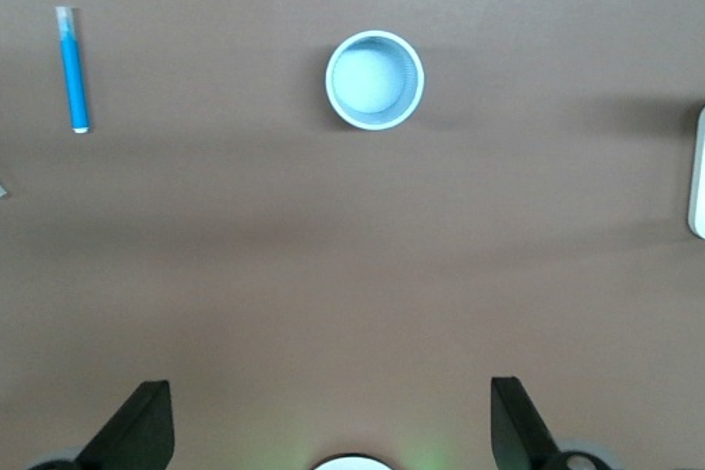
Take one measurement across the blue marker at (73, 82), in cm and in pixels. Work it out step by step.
Real span ≈ 13.1 cm
Endpoints: (63, 7), (81, 131)
Span in pixels = √((81 − 63)² + (131 − 7)²) = 125 px
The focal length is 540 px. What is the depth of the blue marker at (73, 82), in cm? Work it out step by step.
Distance from the camera = focal length × real span ÷ span in pixels = 540 × 13.1 ÷ 125 = 56.6 cm
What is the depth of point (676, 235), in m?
0.646
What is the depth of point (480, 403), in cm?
69.8
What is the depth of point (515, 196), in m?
0.629
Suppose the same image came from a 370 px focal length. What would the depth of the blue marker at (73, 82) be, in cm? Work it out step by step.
Distance from the camera = focal length × real span ÷ span in pixels = 370 × 13.1 ÷ 125 = 38.8 cm
